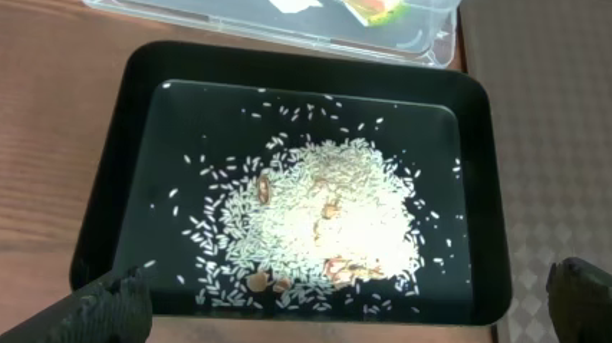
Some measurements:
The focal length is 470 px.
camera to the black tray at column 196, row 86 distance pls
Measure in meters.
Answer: 0.369 meters from the camera.
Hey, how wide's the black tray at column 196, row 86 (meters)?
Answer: The black tray at column 196, row 86: about 0.189 meters.
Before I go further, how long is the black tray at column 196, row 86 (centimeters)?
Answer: Probably 27.4 centimeters.
